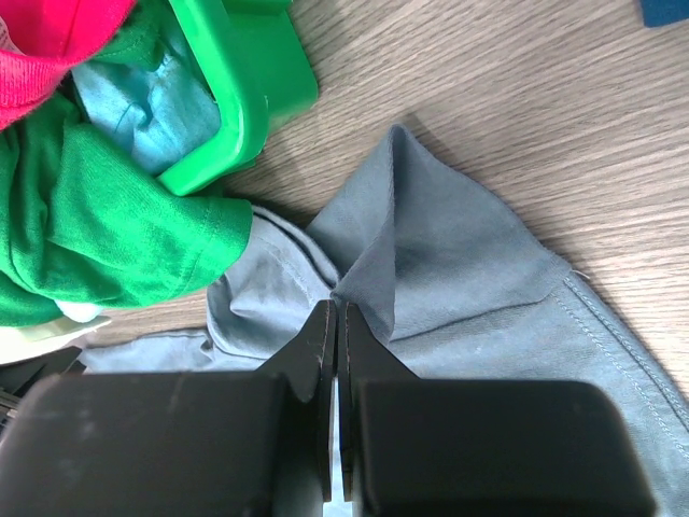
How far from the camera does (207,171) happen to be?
15.2 centimetres

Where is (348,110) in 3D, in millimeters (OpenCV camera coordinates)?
(1, -63, 179)

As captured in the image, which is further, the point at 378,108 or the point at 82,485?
the point at 378,108

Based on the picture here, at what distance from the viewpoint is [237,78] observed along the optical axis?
130mm

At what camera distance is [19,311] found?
0.206 m

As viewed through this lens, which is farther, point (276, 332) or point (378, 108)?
point (276, 332)

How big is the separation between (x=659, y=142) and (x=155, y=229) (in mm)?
185

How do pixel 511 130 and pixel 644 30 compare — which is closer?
pixel 644 30

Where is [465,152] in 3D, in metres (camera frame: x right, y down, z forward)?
(0.045, -0.040, 0.159)

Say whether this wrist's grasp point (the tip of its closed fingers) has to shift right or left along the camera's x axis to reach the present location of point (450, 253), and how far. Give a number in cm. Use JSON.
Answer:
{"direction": "right", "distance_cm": 4.7}

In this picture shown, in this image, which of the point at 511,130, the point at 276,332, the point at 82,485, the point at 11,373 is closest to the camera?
the point at 82,485

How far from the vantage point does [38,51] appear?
0.478ft

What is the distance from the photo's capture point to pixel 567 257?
0.153m

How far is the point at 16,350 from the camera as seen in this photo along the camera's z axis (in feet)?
0.724

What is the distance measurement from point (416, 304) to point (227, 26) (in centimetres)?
13.4

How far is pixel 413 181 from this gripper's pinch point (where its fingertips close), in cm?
6.1

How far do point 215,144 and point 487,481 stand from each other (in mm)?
137

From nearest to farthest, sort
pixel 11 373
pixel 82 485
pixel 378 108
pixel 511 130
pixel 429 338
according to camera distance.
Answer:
pixel 82 485, pixel 511 130, pixel 378 108, pixel 429 338, pixel 11 373

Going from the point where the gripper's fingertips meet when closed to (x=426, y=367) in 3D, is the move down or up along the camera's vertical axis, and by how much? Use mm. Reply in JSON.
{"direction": "down", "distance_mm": 37}

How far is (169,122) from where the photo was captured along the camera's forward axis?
0.597 ft

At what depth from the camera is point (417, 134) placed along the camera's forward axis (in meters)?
0.166

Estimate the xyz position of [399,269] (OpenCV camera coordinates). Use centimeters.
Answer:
(2.5, 0.5, 19.4)

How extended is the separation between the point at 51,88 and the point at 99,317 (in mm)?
156

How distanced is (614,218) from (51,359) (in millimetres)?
583

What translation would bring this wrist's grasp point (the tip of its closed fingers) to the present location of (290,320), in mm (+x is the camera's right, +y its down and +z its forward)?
(-31, 20, 104)

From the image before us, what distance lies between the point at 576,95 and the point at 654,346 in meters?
0.093

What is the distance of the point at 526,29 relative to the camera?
5.20 inches
